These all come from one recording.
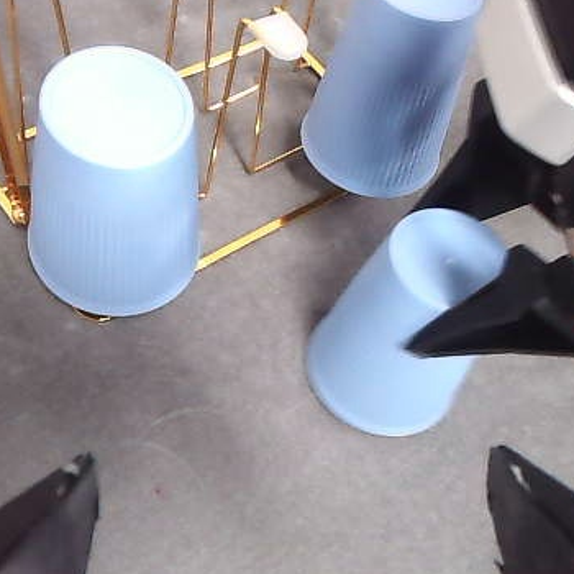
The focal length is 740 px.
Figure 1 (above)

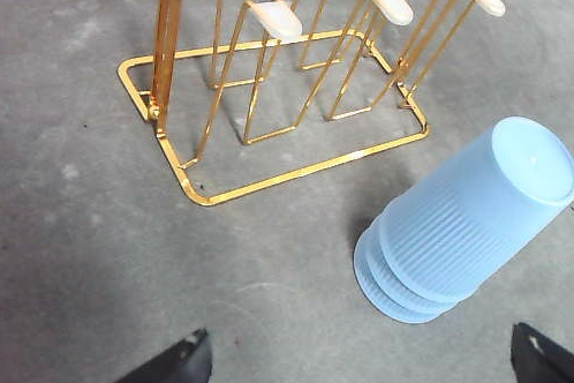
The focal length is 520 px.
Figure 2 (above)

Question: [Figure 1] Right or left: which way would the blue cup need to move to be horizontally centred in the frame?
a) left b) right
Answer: a

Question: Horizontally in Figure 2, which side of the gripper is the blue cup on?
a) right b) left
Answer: a

